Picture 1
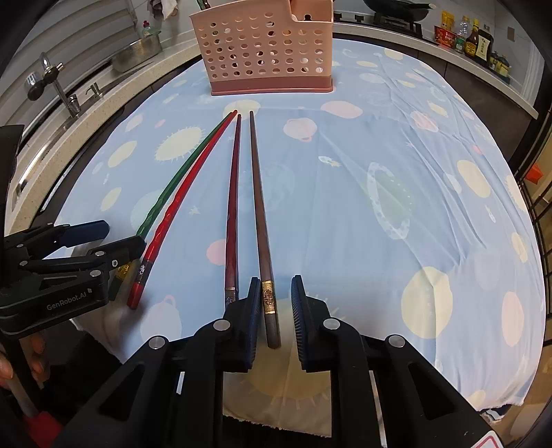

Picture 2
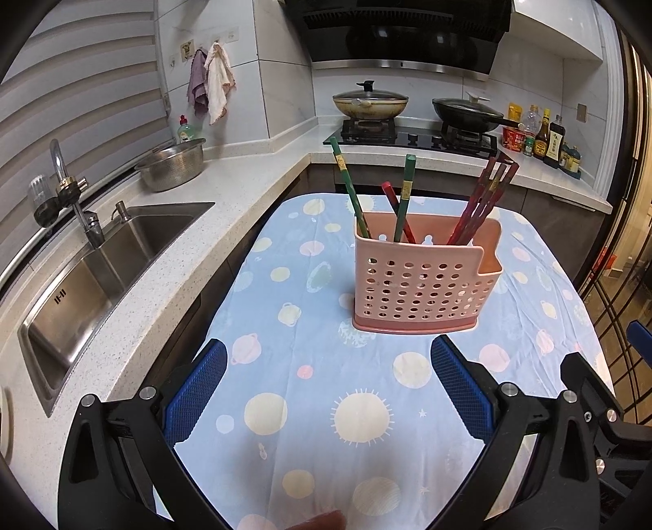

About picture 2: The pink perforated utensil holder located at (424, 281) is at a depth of 25.8 centimeters.
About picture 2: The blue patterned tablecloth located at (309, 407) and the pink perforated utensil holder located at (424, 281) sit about 19.1 centimeters from each other.
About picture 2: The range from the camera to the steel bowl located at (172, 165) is 63.7 centimeters.
